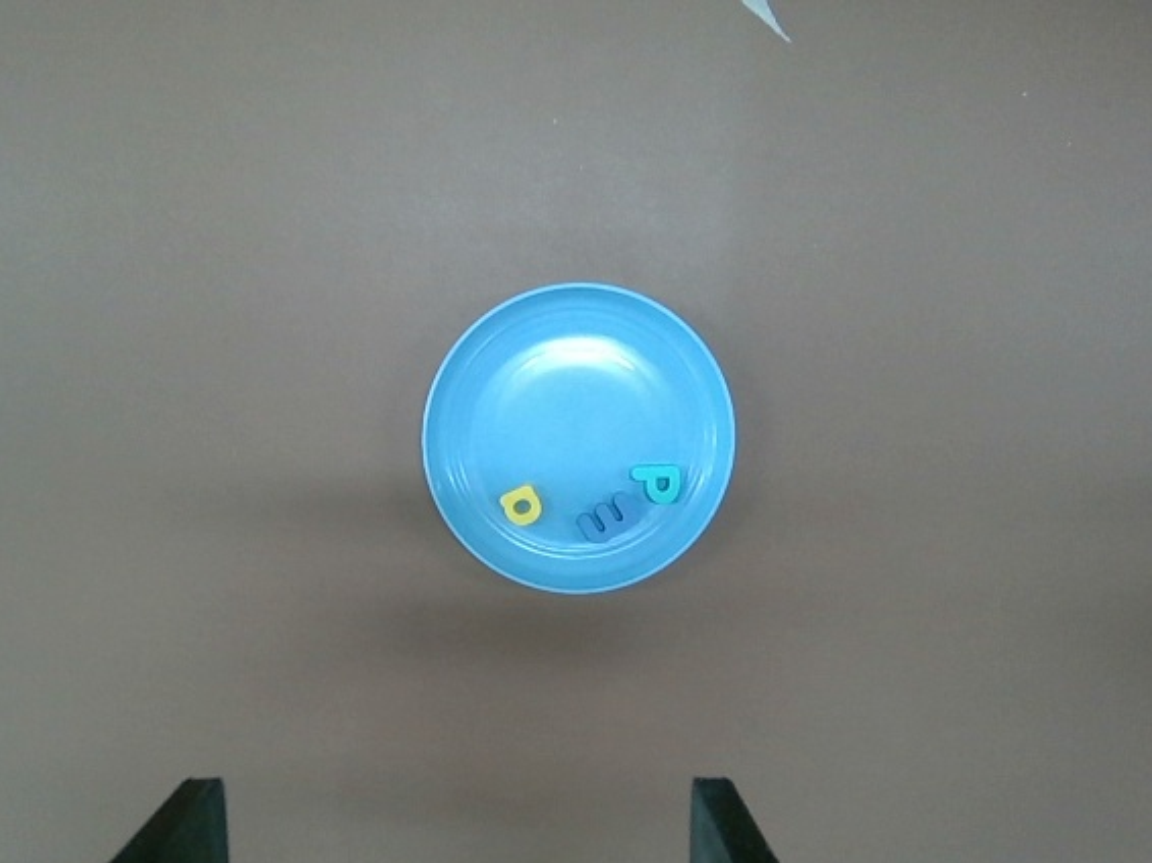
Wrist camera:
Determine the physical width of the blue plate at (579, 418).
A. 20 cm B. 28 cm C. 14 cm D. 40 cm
A
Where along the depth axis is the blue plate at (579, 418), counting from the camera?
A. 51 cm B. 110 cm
A
